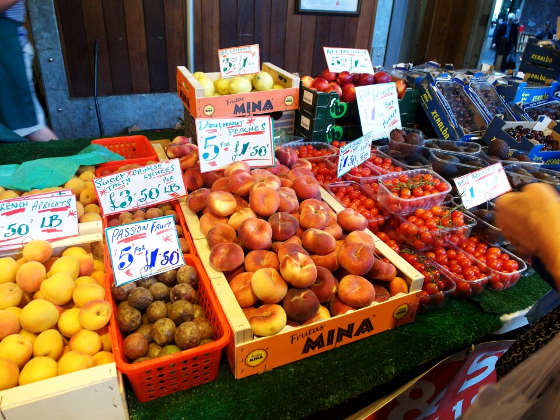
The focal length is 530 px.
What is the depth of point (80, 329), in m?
0.78
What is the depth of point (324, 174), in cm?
125.2
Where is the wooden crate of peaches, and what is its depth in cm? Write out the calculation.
Position in the image: (289, 247)
Edge pixels: (191, 193), (385, 300)
Apparent size = √((385 - 191)² + (300 - 193)²) = 222 px
Real size ≈ 36.8 cm
Distance = focal length · real size / apparent size = 530 · 36.8 / 222 = 87.9 cm
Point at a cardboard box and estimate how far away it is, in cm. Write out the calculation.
Position in the image: (312, 333)
Edge pixels: (231, 326), (419, 300)
Apparent size = √((419 - 231)² + (326 - 300)²) = 190 px
Real size ≈ 29.6 cm
Distance = focal length · real size / apparent size = 530 · 29.6 / 190 = 82.6 cm
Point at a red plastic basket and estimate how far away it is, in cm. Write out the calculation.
Position in the image: (179, 362)
Edge pixels: (133, 390), (219, 305)
Apparent size = √((219 - 133)² + (390 - 305)²) = 121 px
Real size ≈ 17.3 cm
Distance = focal length · real size / apparent size = 530 · 17.3 / 121 = 75.8 cm
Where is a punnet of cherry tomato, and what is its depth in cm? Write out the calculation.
Position in the image: (434, 227)
Edge pixels: (395, 229), (475, 224)
Apparent size = √((475 - 395)² + (229 - 224)²) = 80 px
Real size ≈ 15.9 cm
Distance = focal length · real size / apparent size = 530 · 15.9 / 80 = 105.3 cm
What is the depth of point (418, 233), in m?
1.04
